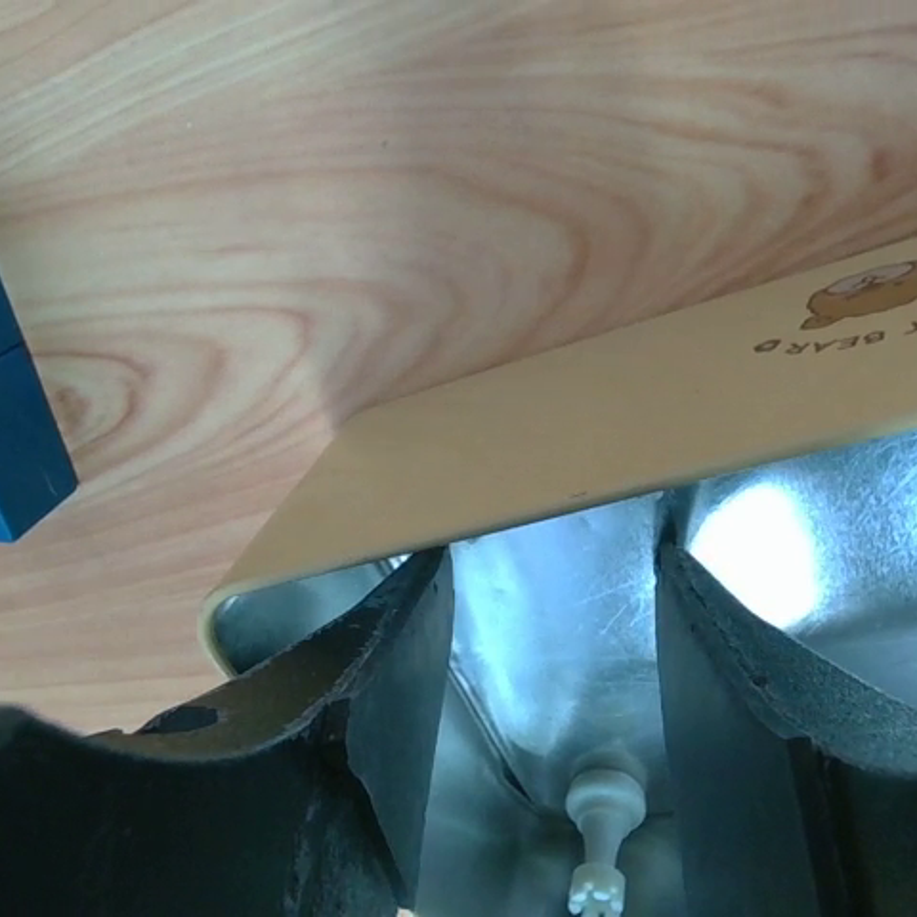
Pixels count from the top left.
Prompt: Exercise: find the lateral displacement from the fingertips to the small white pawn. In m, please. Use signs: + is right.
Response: +0.011

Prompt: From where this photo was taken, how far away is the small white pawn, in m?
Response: 0.178

